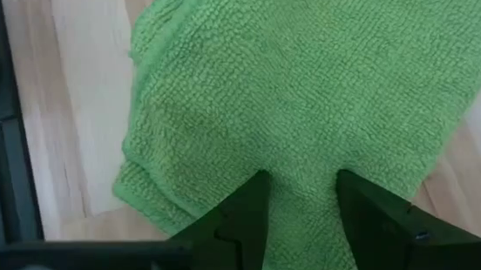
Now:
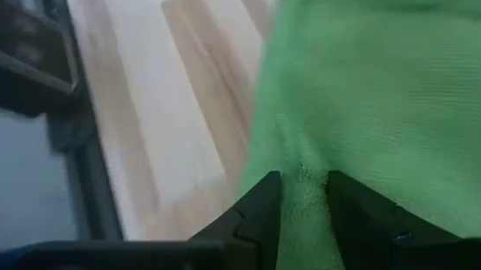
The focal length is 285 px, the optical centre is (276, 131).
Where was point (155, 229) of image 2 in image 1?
[73, 204]
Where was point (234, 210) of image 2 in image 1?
on the gripper
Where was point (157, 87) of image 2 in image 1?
[90, 28]
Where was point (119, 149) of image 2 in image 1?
[34, 100]
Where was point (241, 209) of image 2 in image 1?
on the gripper
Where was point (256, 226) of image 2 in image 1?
on the gripper
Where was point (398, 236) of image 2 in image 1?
on the gripper
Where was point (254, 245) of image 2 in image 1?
on the gripper
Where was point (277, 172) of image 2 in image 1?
on the gripper
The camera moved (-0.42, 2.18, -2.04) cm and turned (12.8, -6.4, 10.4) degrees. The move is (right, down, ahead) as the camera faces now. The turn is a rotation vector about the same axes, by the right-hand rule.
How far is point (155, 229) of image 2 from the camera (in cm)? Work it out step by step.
Match in image 1: (73, 204)
Lens distortion: small
Corrected for the turn = (73, 204) rotated by (-12.8, 6.4, -10.4) degrees = (123, 304)
Parallax in y = 304 - 229 = 75 px
Pixels from centre = 304 - 131 = 173 px
Depth = (focal length · move down - pixels from centre · move ahead) / parallax = (285 · 2.18 - 173 · (-2.04)) / 75 = (621.3 - (-352.92)) / 75 = 974.22 / 75 = 13.0 cm
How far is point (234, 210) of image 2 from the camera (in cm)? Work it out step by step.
Match in image 1: it moves with the camera, so can't triangulate
Estimated depth ≈ 7.1 cm
